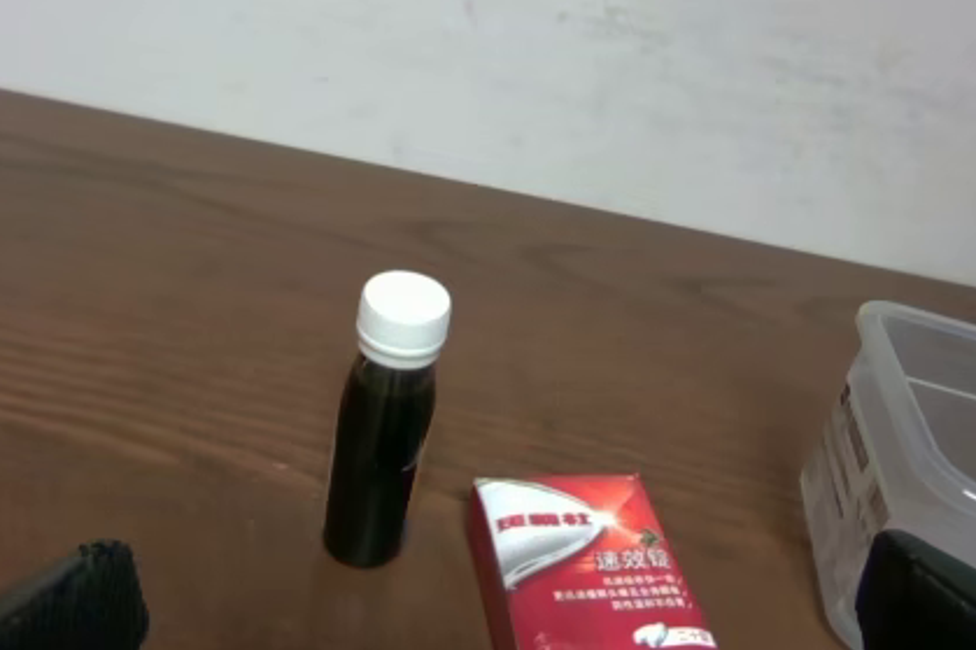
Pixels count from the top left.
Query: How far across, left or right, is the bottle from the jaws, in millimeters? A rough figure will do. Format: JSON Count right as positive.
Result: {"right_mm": -31}
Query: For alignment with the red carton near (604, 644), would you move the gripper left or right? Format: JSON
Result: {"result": "right"}
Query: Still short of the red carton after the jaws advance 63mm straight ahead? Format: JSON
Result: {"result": true}
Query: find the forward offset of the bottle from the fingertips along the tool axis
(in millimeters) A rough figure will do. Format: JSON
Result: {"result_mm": 139}
